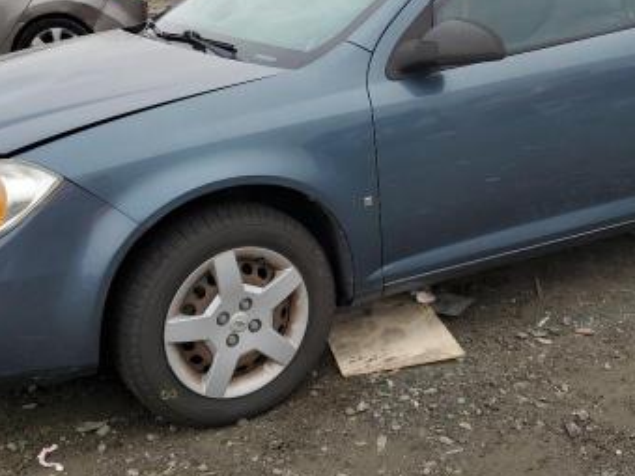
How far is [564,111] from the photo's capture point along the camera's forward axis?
2961 mm

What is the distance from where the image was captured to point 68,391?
9.80 ft

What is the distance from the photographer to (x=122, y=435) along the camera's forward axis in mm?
2743

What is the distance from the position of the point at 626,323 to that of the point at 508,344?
49cm

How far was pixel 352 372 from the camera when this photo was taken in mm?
2981

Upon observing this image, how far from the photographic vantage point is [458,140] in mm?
2803

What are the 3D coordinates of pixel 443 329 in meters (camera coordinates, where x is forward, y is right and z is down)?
(3.20, 0.47, 0.34)

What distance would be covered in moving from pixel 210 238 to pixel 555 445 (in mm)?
1188

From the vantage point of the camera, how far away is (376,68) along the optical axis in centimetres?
271

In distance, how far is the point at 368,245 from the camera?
2.80 meters

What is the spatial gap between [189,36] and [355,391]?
1420mm

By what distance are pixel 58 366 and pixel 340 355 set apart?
98cm

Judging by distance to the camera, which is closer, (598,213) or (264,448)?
(264,448)

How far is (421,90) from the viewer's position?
8.99 ft

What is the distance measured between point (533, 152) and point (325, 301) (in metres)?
0.90

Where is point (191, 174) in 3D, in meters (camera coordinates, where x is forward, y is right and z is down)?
(2.46, -0.35, -0.18)

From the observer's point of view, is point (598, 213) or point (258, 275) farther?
point (598, 213)

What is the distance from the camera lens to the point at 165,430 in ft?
9.05

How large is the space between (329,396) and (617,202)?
1.33 metres

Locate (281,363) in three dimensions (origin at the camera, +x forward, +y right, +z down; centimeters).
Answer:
(276, -11, 39)
